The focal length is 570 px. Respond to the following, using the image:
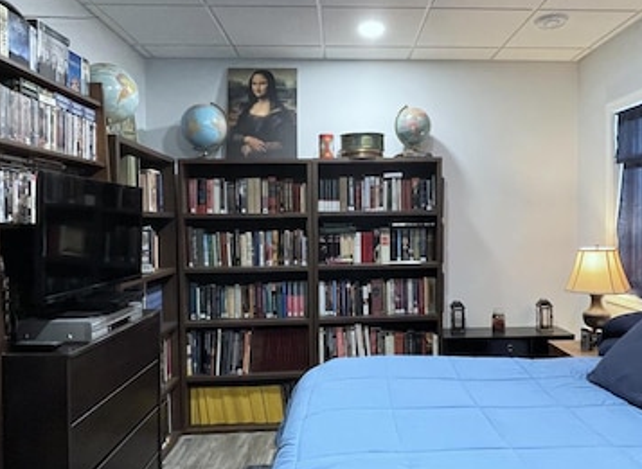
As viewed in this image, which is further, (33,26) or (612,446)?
(33,26)

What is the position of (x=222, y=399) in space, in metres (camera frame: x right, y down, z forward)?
(-0.66, 1.13, 3.89)

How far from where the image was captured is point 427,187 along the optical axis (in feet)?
12.7

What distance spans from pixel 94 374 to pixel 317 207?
2.05 metres

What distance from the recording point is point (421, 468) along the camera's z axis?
1449 millimetres

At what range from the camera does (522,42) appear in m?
3.64

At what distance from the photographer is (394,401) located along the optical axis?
2004 mm

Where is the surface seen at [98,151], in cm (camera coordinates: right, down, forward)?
(-105, -39, 283)

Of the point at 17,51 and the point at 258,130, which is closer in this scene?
the point at 17,51

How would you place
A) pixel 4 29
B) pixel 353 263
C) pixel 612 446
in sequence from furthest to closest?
pixel 353 263, pixel 4 29, pixel 612 446

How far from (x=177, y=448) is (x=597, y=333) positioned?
2.69 meters

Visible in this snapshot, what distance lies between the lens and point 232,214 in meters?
3.85

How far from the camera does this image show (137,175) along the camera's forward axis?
10.9ft

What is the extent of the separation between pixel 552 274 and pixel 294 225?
1.94m

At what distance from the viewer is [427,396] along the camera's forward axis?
2.06 meters

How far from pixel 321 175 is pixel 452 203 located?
992 millimetres

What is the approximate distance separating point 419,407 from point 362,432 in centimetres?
32

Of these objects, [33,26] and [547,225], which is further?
[547,225]

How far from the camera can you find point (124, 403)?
2.35m

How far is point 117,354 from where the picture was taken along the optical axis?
2.27 meters

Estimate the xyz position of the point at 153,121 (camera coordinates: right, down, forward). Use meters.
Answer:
(-1.16, -0.79, 4.18)

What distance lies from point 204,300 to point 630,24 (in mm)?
3184

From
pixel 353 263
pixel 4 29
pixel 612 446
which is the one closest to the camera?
pixel 612 446
